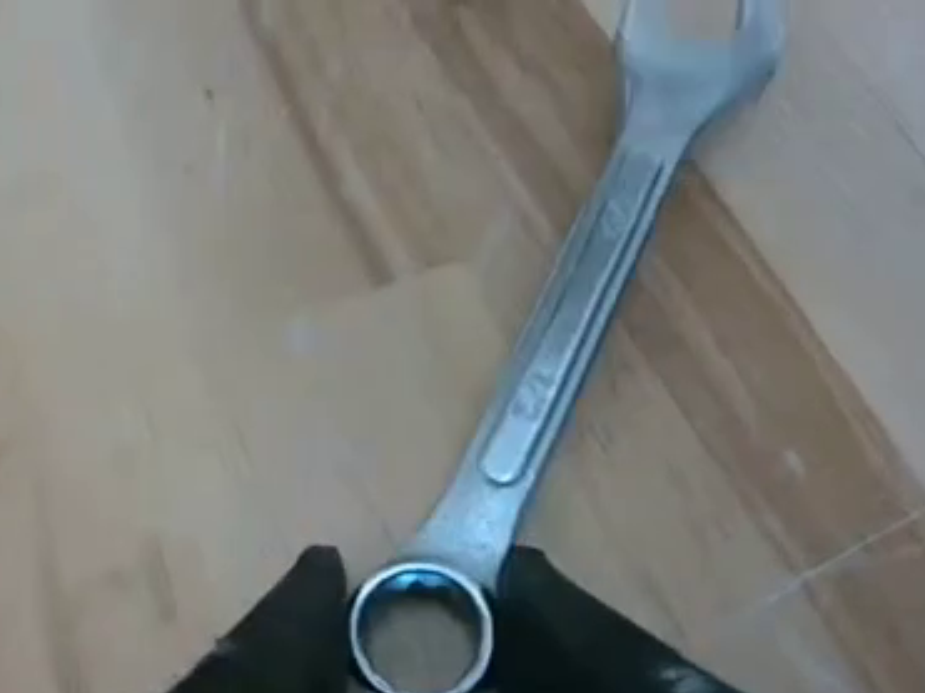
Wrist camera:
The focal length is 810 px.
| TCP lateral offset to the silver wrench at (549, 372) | Right by 17 millimeters. |
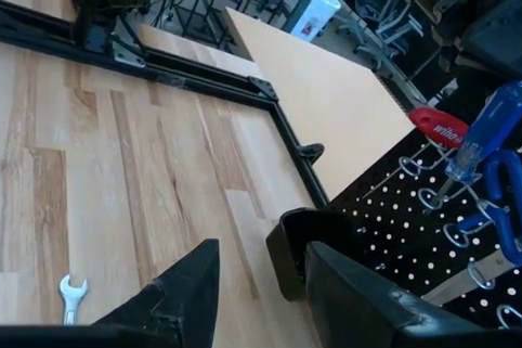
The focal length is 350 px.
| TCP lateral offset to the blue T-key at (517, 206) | Right by 228 millimeters. |
